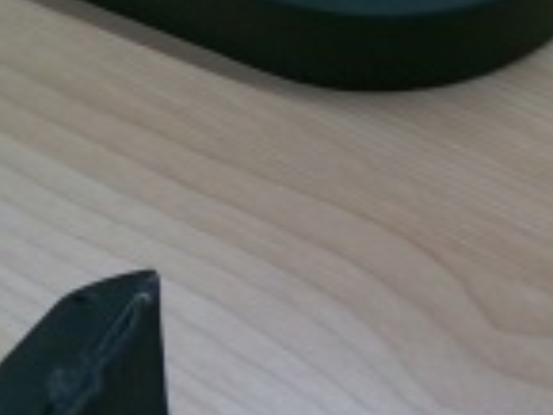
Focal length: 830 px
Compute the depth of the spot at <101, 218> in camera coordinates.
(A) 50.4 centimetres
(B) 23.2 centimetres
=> B
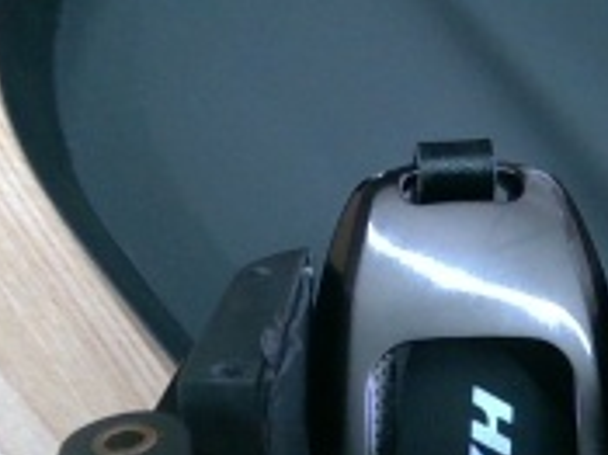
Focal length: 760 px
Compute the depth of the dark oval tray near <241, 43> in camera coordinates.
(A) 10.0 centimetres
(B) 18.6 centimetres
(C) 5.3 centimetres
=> B
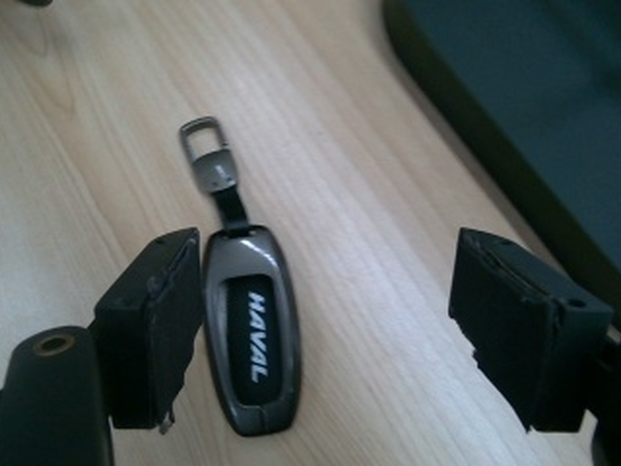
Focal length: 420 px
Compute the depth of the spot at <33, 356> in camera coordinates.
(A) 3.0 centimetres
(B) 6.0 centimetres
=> B
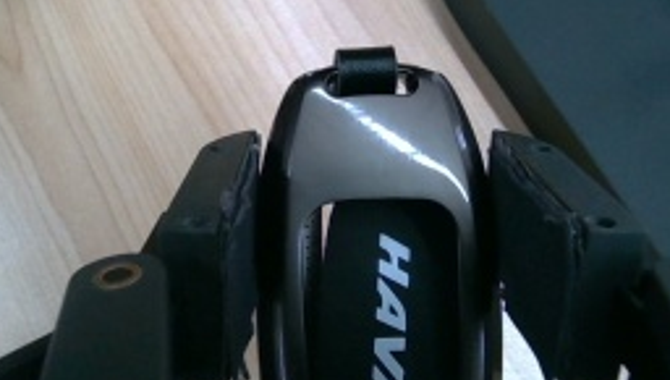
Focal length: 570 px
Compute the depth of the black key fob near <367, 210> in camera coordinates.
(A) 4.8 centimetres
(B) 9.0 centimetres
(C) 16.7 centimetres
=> B
